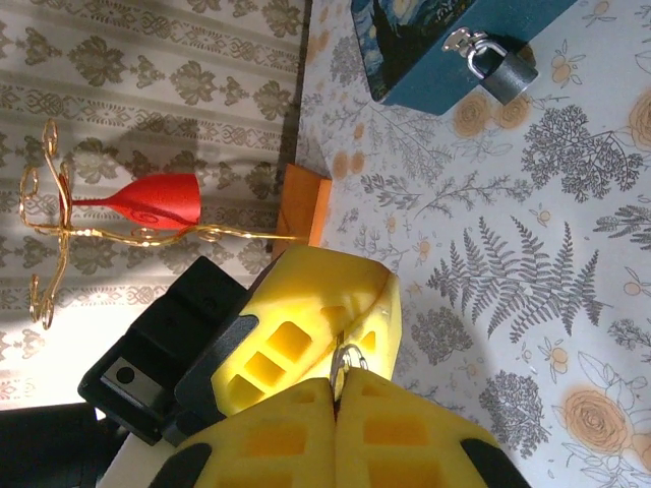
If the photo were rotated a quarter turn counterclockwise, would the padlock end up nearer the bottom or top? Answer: Top.
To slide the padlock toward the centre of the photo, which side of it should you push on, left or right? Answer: Right.
